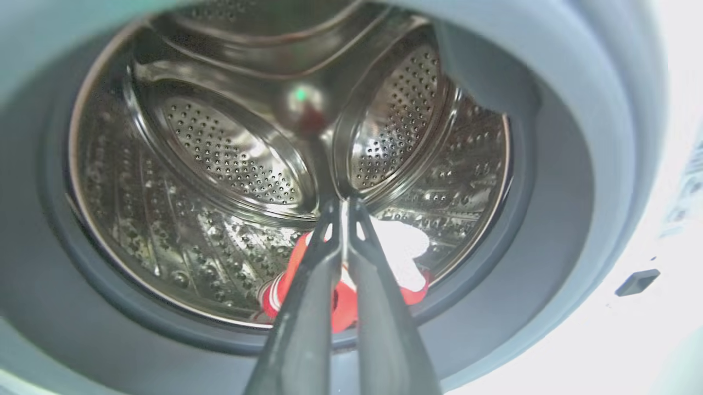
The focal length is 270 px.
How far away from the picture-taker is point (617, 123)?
9.0cm

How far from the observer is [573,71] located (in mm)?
76

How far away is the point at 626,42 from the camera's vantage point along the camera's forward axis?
2.88 inches

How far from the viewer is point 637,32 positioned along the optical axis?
0.236 feet

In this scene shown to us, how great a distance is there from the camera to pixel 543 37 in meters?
0.07

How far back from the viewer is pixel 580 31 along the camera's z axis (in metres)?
0.07

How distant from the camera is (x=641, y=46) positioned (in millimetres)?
75

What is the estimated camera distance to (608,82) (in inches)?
3.18

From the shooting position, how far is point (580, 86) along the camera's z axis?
0.08m
